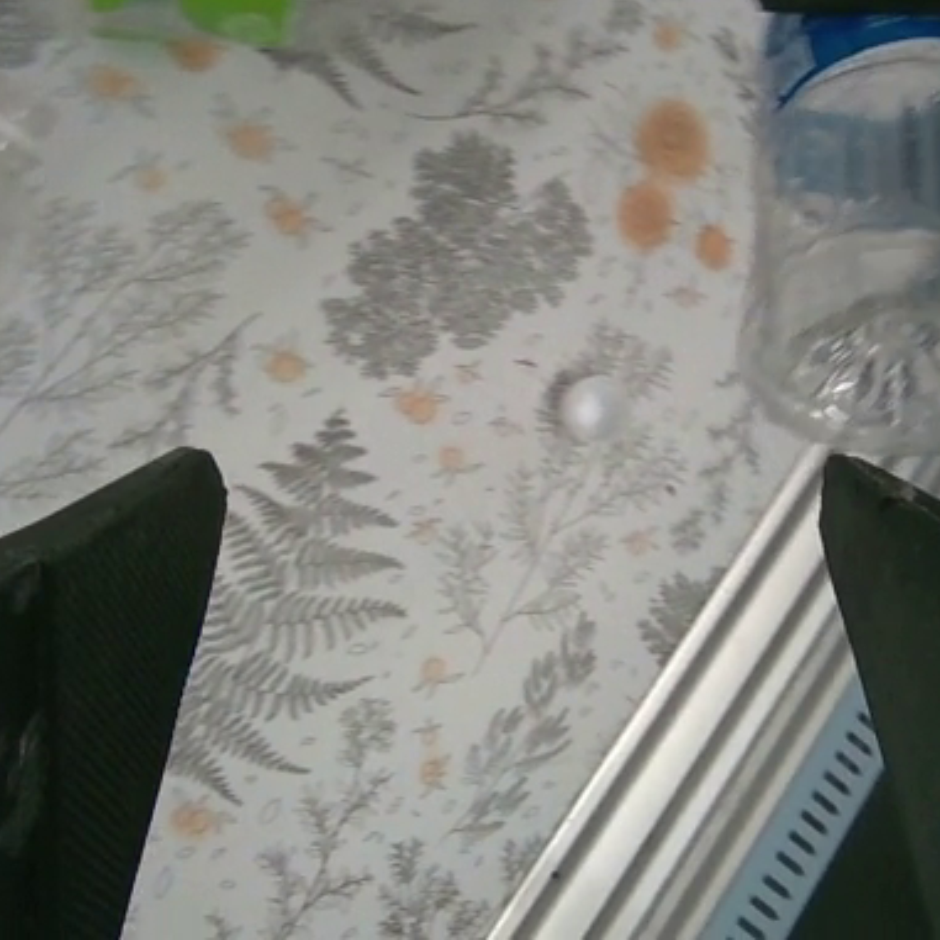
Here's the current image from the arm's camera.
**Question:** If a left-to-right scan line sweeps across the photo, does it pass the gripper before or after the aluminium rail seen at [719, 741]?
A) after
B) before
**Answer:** B

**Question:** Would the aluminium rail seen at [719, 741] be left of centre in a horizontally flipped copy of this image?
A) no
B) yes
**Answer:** B

